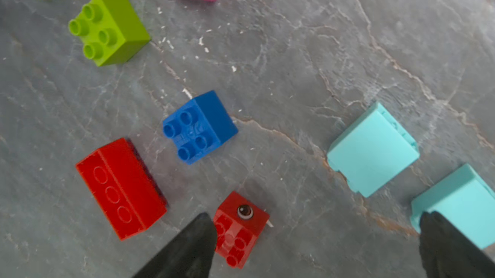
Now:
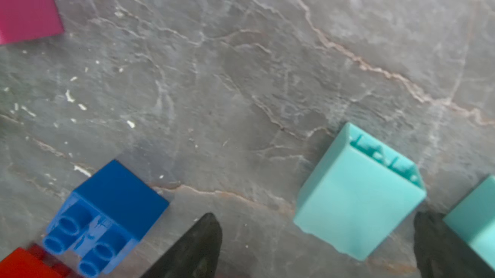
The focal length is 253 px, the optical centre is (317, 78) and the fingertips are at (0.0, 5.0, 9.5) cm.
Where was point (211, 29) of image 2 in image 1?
[307, 21]
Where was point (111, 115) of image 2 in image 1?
[223, 59]
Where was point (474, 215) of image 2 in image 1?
[449, 185]
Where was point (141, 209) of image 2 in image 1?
[224, 127]
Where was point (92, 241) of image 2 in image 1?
[194, 134]
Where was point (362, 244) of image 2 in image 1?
[369, 182]
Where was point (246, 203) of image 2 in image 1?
[291, 144]
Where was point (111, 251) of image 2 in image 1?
[204, 144]
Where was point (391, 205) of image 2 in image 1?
[396, 158]
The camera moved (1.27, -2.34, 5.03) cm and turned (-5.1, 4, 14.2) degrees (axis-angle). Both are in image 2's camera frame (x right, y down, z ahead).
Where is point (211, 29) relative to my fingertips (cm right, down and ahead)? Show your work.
Match in image 1: (307, 21)
Lens distortion: small
With the camera's turn undone = (307, 21) rotated by (5.1, -4, -14.2) degrees = (272, 3)
Shift in x = 272 − 211 = 61 px
Pixels from centre = 272 − 317 = -45 px
Depth = (focal length × move right − pixels from centre × move ahead) / shift = (253 × 1.27 − (-45) × 5.03) / 61 = (321.31 − (-226.35)) / 61 = 547.66 / 61 = 9.0 cm
Right of the camera = (x − centre x) × depth / focal length = (211 − 317) × 9.0 / 253 = -3.8 cm
Down from the camera = (y − centre y) × depth / focal length = (29 − 78) × 9.0 / 253 = -1.7 cm
From the fingertips = (right, down, depth) − fingertips = (-3.8, -1.7, 9.0) − (0.0, 5.0, 9.5) = (-3.8, -6.7, -0.5) cm
Between the fingers? no
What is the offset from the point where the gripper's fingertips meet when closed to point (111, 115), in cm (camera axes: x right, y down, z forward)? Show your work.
Match in image 1: (223, 59)
Lens distortion: small
With the camera's turn undone = (223, 59) rotated by (5.1, -4, -14.2) degrees = (197, 62)
Shift in x = 197 − 111 = 86 px
Pixels from centre = 197 − 317 = -120 px
Depth = (focal length × move right − pixels from centre × move ahead) / shift = (253 × 1.27 − (-120) × 5.03) / 86 = (321.31 − (-603.6)) / 86 = 924.91 / 86 = 10.8 cm
Right of the camera ≈ -8.8 cm
Down from the camera ≈ 1.4 cm
From the fingertips = (right, down, depth) − fingertips = (-8.8, 1.4, 10.8) − (0.0, 5.0, 9.5) = (-8.8, -3.6, 1.3) cm
Between the fingers? no
